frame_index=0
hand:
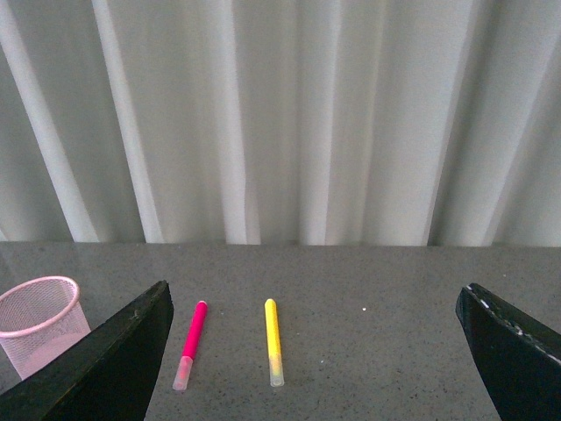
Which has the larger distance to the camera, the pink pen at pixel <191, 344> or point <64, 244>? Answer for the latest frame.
point <64, 244>
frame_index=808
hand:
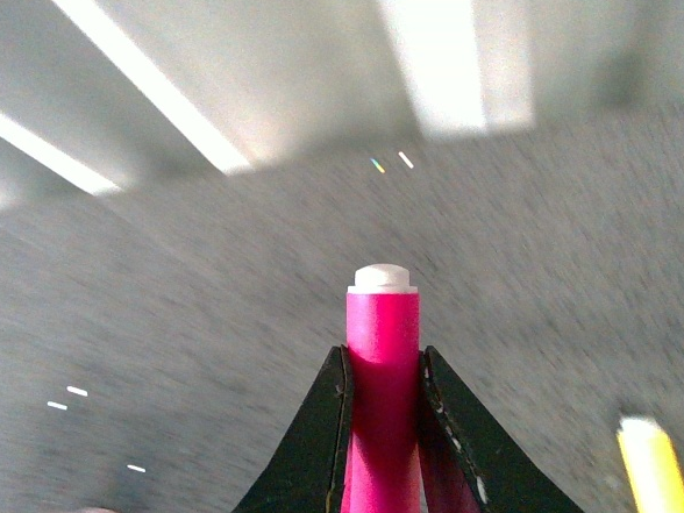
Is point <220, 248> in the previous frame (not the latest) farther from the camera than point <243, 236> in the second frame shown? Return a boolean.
true
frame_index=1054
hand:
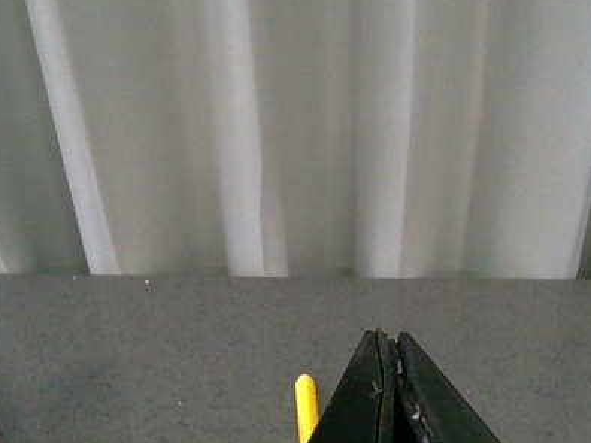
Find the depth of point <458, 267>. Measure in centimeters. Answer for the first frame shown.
58.3 cm
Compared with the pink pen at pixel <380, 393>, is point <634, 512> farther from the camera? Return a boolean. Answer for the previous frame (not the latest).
true
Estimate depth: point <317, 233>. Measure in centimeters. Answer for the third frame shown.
65.4 cm
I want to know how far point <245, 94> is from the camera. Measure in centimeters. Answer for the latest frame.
54.3 cm
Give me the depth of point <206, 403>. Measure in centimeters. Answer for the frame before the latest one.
25.0 cm
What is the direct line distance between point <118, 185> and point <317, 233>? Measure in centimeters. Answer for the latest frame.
21.3 cm
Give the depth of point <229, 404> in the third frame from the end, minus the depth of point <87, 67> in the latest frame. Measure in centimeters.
-16.0 cm
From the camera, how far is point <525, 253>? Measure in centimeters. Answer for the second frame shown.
22.4 cm
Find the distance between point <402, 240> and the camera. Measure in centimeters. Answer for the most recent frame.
60.6 cm
